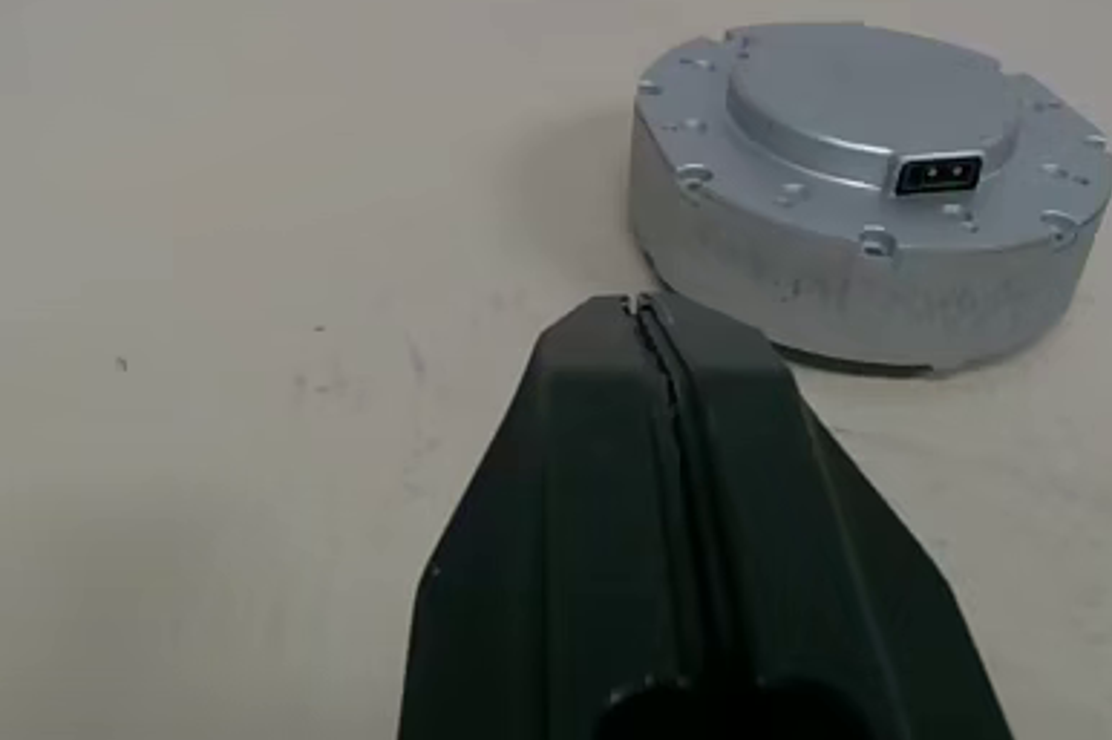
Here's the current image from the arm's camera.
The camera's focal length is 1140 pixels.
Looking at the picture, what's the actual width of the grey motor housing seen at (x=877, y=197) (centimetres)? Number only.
8.0
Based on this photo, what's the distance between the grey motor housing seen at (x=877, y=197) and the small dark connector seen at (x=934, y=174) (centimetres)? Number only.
1.0
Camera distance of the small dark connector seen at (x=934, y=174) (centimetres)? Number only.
19.1
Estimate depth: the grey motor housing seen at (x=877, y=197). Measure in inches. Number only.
7.6
